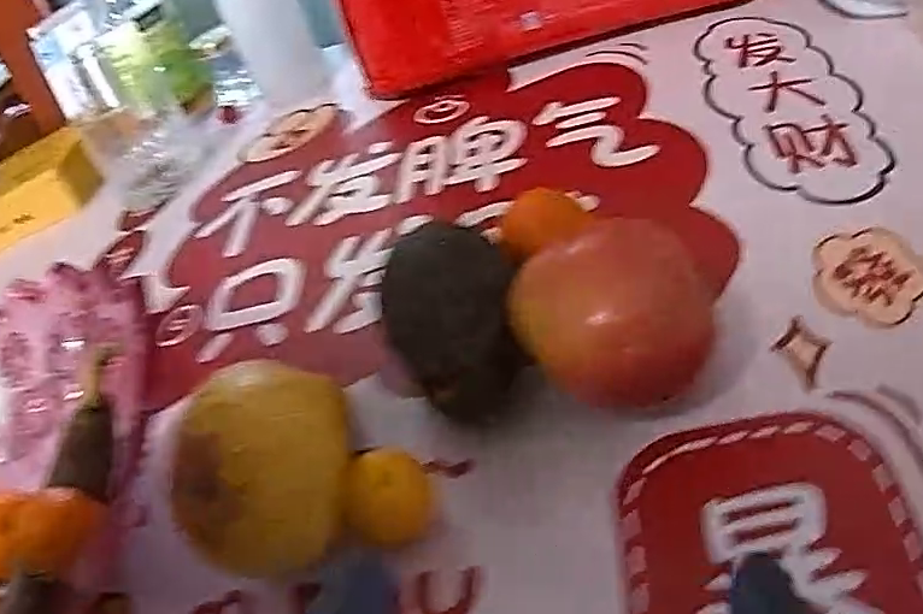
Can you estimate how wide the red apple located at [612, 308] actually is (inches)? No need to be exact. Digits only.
2
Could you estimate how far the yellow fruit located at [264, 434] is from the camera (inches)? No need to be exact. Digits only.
8
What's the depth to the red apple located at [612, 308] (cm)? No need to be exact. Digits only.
22
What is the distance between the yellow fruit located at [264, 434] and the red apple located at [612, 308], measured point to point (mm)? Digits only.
112
